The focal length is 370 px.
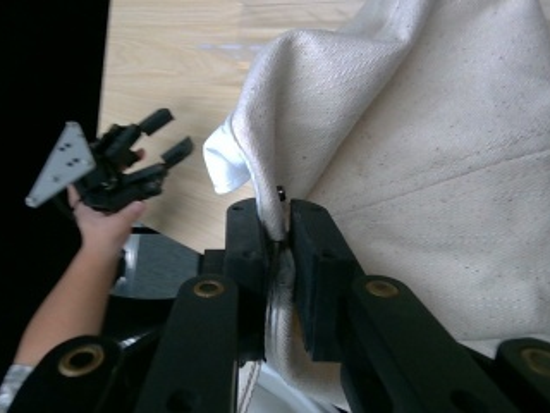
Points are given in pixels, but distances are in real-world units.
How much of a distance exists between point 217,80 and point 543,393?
456 mm

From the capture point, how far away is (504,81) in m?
0.181

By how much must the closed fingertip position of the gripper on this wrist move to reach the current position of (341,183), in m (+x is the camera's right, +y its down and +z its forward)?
(0.031, -0.017, 0.059)

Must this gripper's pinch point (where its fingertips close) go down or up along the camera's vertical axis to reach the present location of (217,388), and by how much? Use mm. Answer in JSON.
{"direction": "down", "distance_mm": 19}

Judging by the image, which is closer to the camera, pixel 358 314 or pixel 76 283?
pixel 358 314

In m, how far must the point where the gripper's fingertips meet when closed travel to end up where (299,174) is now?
0.046

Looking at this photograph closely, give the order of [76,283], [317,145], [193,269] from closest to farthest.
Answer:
[317,145]
[76,283]
[193,269]

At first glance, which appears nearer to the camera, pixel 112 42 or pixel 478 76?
pixel 478 76

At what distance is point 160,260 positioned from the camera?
1.613m

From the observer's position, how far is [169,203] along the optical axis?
53.0 cm

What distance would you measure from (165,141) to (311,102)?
0.415 meters

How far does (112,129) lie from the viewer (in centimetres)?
41.9

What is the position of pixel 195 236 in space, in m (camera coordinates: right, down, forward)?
(-0.110, 0.041, 0.505)

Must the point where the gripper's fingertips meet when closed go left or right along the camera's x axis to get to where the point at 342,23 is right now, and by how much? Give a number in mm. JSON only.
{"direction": "right", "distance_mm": 66}

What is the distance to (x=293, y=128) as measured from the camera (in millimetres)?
148

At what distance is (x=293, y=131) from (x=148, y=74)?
0.451m

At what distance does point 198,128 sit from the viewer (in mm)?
485

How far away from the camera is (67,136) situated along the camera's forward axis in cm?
36.2

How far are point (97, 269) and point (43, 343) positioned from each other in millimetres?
122

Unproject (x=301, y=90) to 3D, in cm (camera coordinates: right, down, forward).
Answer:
(1.0, -4.4, 14.3)

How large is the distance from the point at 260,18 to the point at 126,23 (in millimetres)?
250

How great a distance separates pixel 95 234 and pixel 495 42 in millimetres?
420

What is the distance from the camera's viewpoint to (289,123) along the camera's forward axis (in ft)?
0.480

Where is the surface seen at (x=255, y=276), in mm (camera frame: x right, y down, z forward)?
(-4, 15, 81)

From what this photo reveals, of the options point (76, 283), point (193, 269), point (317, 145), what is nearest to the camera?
point (317, 145)

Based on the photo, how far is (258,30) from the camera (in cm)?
41.5
